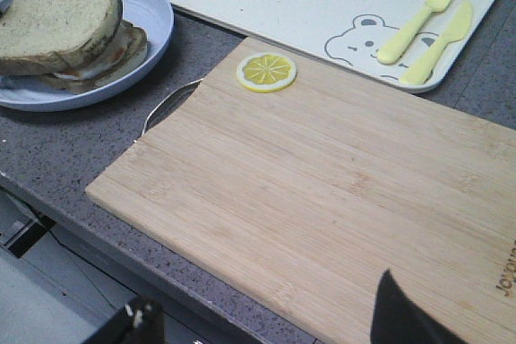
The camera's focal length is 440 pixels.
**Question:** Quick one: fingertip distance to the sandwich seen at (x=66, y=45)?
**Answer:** Around 375 millimetres

